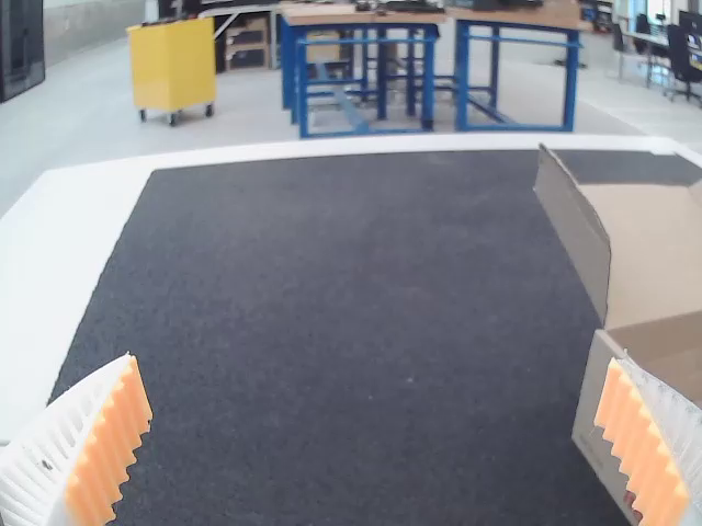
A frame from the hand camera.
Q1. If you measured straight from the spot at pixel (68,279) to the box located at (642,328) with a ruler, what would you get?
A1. 0.567 m

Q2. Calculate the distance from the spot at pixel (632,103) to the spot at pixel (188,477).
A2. 5.895 m

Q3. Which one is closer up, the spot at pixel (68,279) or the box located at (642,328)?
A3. the box located at (642,328)

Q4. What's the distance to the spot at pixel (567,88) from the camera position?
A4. 3.296 m

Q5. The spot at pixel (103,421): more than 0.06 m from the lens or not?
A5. yep

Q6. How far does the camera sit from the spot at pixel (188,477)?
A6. 0.348 m

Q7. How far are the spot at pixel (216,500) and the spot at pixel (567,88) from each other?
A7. 3.437 m

